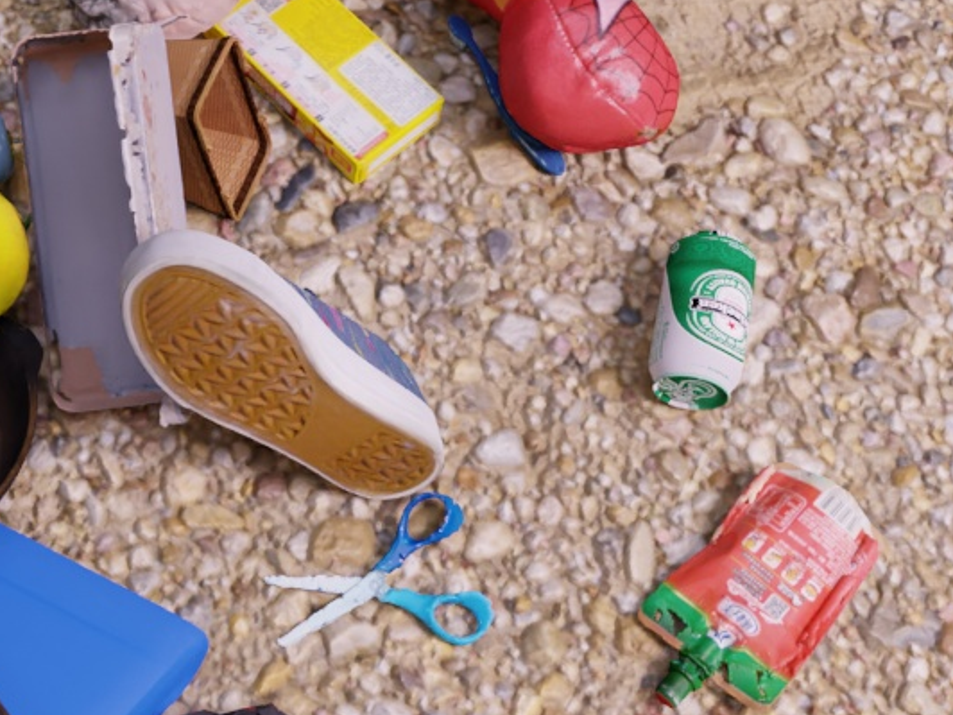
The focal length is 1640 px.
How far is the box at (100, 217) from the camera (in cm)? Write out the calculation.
Edges: (85, 31), (131, 408)
Actual size ≈ 21.1 cm
Size in pixels = sqrt((131 - 85)^2 + (408 - 31)^2) = 380 px
Distance from the camera = focal length * actual size / size in pixels = 1640 * 21.1 / 380 = 91.1 cm
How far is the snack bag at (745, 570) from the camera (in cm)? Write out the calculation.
Edges: (841, 487), (667, 703)
Actual size ≈ 15.3 cm
Size in pixels = sqrt((841 - 667)^2 + (703 - 487)^2) = 277 px
Distance from the camera = focal length * actual size / size in pixels = 1640 * 15.3 / 277 = 90.6 cm
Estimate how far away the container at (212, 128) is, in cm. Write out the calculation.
Edges: (210, 37), (232, 221)
Actual size ≈ 11.1 cm
Size in pixels = sqrt((232 - 210)^2 + (221 - 37)^2) = 185 px
Distance from the camera = focal length * actual size / size in pixels = 1640 * 11.1 / 185 = 98.4 cm
